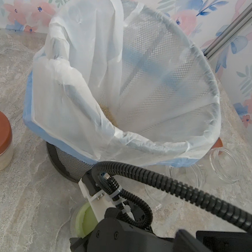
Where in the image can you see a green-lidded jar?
(83, 219)

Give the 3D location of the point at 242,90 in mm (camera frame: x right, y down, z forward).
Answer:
(436, -130, 867)

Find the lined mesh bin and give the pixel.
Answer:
[184, 72]

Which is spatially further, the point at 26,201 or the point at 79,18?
the point at 26,201

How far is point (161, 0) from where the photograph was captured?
656 mm

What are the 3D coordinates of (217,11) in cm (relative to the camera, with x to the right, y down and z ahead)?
(31.5, -38.6, 78.6)

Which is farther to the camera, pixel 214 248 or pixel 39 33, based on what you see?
pixel 39 33

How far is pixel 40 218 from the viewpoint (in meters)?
0.348

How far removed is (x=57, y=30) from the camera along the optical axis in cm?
20.7

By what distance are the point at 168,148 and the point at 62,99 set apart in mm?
118

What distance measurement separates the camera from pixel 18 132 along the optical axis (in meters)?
0.395

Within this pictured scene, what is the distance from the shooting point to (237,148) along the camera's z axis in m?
0.725

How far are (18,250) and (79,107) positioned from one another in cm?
29.8

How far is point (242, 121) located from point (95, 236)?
32.91 inches

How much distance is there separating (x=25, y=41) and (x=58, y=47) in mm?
415

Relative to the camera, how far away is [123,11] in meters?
0.298

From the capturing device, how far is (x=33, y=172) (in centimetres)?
37.6

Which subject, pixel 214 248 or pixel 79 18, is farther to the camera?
pixel 79 18

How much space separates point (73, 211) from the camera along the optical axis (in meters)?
0.385
